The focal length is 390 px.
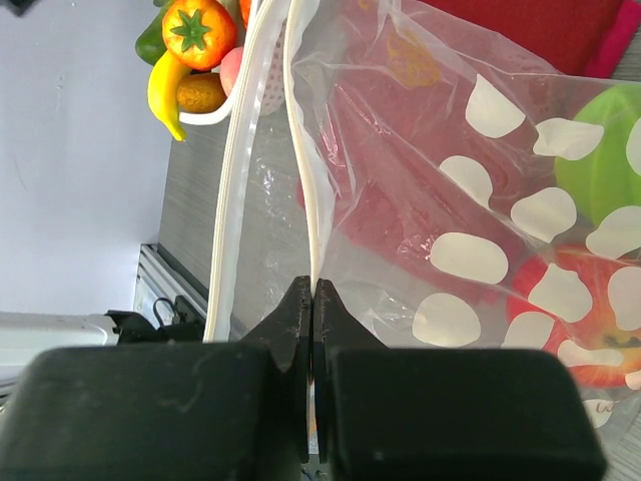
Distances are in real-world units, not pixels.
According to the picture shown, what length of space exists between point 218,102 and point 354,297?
31.5 cm

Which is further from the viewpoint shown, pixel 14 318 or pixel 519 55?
pixel 14 318

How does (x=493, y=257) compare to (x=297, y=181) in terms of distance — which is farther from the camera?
(x=297, y=181)

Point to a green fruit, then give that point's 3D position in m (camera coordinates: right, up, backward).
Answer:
[606, 150], at (0.160, 0.050, -0.218)

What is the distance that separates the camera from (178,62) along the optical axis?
0.48 meters

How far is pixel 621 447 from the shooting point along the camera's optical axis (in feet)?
0.81

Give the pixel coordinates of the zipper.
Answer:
(312, 214)

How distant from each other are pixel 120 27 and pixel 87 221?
0.36 metres

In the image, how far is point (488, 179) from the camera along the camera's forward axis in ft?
0.81

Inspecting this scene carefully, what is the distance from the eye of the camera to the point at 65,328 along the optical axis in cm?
48.6

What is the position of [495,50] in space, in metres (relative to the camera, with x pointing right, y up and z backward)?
(0.115, 0.125, -0.257)

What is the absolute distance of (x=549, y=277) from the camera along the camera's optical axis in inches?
9.20

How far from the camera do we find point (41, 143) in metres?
0.66

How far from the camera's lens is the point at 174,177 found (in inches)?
28.58

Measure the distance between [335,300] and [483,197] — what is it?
0.17m

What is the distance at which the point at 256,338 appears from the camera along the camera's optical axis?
8.7cm

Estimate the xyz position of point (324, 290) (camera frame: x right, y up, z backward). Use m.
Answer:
(0.001, -0.016, -0.125)

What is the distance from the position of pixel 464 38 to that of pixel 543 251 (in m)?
0.15

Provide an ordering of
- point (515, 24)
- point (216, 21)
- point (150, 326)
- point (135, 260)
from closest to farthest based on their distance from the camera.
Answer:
1. point (515, 24)
2. point (216, 21)
3. point (150, 326)
4. point (135, 260)

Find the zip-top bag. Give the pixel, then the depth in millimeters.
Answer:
[451, 180], 251 millimeters
